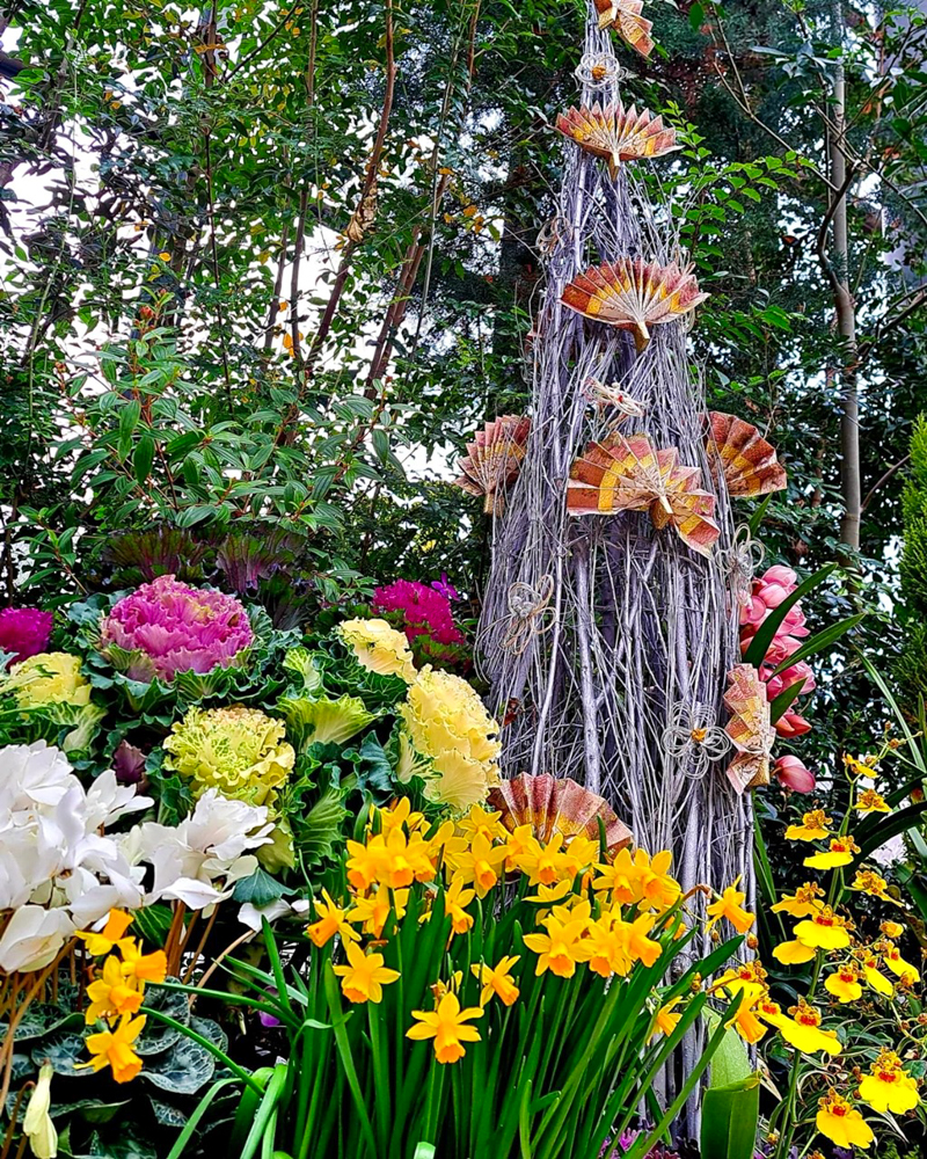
further back: the magenta flower @ (175, 629) or the orange narcissus flower @ (446, 1028): the magenta flower
the decorative fan ornament @ (643, 488) distance from viewpoint: 1.29 m
depth to the yellow ornamental kale @ (452, 738): 1.14 m
depth at the spot at pixel (712, 753): 1.29 m
measured depth of the spot at pixel (257, 578): 1.37 m
larger camera distance the spot at pixel (656, 575) or the spot at pixel (191, 743): the spot at pixel (656, 575)
